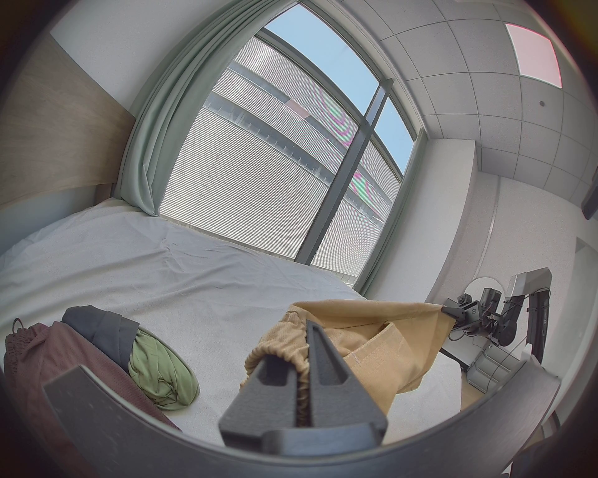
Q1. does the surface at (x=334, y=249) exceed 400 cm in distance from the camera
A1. Nope

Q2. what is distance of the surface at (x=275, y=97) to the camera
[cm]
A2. Approx. 99 cm

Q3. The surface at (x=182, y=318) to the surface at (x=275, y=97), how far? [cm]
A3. Approx. 147 cm

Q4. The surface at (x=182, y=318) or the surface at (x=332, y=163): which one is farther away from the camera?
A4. The surface at (x=332, y=163)

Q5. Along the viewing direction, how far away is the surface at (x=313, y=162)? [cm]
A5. Approx. 138 cm

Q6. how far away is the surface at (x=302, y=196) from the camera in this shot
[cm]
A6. Approx. 144 cm

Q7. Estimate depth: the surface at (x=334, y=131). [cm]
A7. Approx. 138 cm

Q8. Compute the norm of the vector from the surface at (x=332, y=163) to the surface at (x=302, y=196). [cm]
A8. Approx. 47 cm

